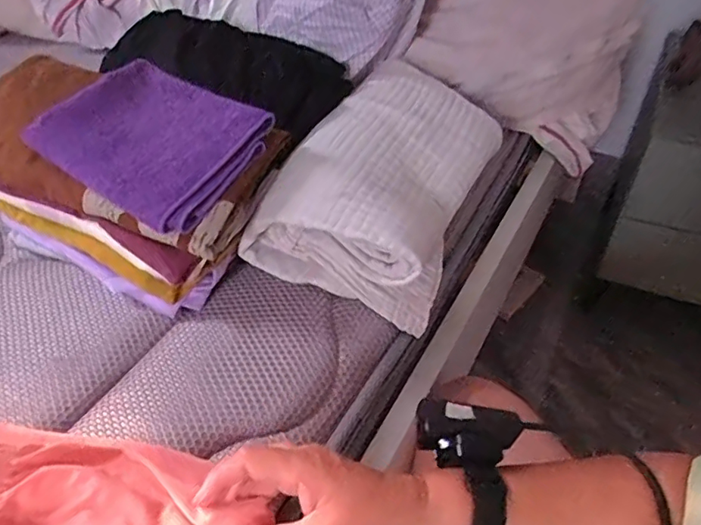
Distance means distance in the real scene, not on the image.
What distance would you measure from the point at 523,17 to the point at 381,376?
0.411 m

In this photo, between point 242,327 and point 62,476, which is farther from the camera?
point 242,327

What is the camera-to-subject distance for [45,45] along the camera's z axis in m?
0.840

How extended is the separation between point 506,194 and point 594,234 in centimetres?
26.7

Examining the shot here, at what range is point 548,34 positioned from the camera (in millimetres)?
622

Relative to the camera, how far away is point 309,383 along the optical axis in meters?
0.441

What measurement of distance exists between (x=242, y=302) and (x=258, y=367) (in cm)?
7.3

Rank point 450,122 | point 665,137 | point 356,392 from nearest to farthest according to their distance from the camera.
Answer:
point 356,392 → point 450,122 → point 665,137

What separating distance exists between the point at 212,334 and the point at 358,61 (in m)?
0.317

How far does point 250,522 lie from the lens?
1.092 ft

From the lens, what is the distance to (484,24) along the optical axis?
564 millimetres

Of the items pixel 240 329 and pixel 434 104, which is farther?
pixel 434 104

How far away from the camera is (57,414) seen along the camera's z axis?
0.423 meters

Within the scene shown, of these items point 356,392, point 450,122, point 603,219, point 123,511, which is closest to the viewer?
point 123,511

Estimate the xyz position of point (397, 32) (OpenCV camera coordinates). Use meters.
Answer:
(0.049, -0.238, 0.558)

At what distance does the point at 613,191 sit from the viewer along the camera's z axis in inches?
29.69

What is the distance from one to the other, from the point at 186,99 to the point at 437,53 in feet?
0.929

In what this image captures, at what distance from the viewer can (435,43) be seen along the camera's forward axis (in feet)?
1.945

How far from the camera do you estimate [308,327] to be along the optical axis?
18.74 inches

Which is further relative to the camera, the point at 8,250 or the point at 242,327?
the point at 8,250

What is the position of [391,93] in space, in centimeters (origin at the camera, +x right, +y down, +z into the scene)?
(4.2, -17.1, 54.3)

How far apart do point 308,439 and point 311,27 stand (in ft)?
1.300

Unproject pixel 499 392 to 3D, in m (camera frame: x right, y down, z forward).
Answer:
(0.143, 0.126, 0.519)
